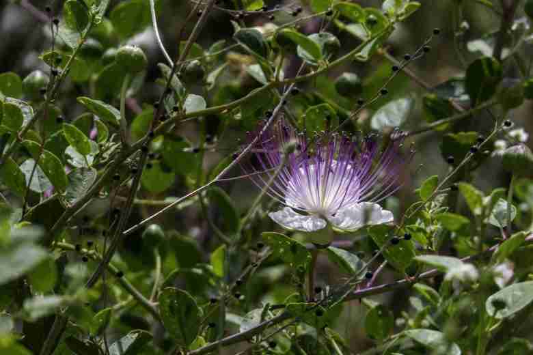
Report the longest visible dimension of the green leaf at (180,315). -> 21 mm
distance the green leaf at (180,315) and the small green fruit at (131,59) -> 95 mm
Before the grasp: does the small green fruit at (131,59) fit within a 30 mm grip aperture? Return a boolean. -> true
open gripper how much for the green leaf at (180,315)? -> 14 mm
